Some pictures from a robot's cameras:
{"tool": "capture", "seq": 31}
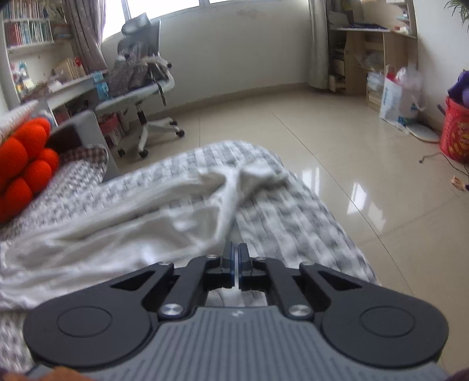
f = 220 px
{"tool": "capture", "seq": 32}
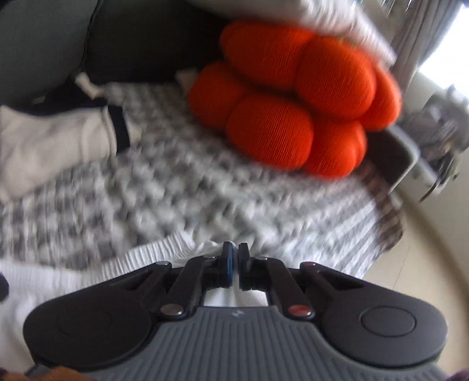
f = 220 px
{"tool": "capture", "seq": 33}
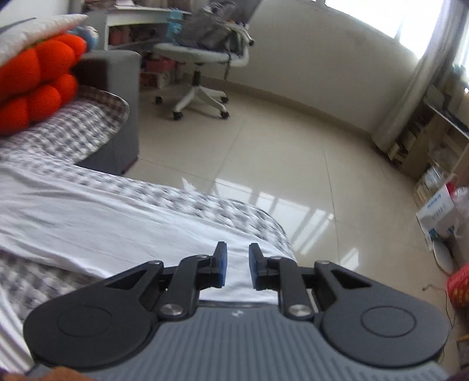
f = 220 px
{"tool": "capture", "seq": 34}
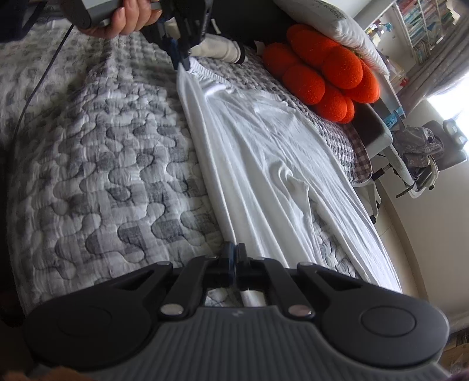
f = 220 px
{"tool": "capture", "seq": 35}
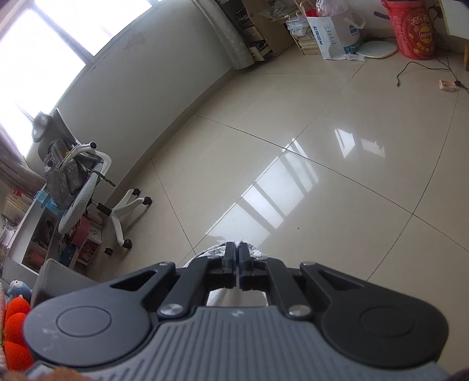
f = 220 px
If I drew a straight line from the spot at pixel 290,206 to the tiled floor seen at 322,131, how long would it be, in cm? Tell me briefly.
Best guess: 37.1 cm.
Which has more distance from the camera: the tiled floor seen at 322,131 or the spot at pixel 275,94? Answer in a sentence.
My answer is the spot at pixel 275,94.
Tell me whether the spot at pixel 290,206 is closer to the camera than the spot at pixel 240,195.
yes
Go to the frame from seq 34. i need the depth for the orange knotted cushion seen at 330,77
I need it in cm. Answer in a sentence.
The orange knotted cushion seen at 330,77 sits about 51.6 cm away.
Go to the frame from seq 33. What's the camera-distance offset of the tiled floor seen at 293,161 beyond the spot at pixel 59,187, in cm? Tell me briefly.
by 97.2 cm
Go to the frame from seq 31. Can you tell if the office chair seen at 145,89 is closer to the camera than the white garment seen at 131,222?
no
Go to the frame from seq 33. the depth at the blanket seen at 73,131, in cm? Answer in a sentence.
That's 45.0 cm.
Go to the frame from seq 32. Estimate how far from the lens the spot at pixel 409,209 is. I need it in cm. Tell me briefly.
Somewhere near 145.7 cm.
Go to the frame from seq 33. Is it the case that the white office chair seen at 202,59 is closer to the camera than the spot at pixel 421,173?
yes
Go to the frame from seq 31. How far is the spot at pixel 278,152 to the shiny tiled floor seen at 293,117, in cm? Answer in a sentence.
They're about 54.9 cm apart.
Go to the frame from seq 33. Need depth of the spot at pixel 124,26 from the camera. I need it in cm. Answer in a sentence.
The camera is 111.7 cm from the spot at pixel 124,26.
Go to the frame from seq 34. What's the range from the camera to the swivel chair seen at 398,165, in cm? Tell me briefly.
107.5 cm or so.
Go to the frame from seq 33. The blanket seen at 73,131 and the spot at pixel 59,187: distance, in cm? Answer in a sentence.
That's roughly 29.4 cm.
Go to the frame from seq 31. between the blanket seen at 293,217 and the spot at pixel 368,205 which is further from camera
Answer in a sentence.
It's the spot at pixel 368,205.
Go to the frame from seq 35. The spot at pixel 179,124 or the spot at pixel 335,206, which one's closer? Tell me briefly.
Should be the spot at pixel 335,206.
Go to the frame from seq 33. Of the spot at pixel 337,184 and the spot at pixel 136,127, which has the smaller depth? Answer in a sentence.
Pretty sure it's the spot at pixel 136,127.
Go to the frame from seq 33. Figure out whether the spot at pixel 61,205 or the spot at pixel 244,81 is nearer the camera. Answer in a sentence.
The spot at pixel 61,205 sits closer.
